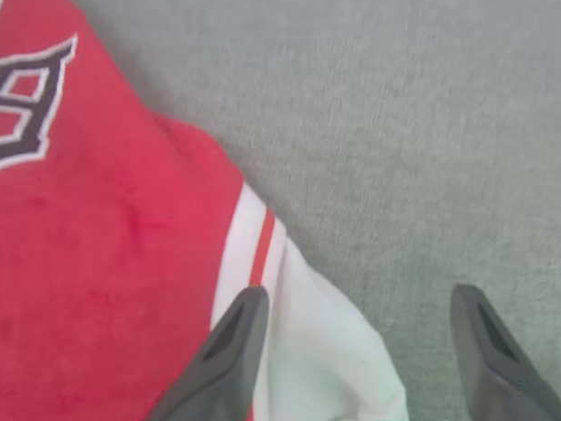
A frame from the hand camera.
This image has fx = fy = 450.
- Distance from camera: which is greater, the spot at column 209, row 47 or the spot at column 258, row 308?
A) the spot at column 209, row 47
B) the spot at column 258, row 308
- A)
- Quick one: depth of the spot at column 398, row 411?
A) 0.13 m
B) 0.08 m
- A)
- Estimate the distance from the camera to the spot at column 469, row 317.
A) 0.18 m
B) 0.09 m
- B)
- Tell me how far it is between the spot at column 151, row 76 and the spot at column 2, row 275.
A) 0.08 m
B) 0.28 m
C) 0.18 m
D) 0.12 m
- D)
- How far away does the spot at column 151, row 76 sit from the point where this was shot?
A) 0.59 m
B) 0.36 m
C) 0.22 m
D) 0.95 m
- C)
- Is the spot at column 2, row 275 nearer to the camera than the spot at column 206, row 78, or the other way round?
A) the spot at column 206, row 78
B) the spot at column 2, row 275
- B)
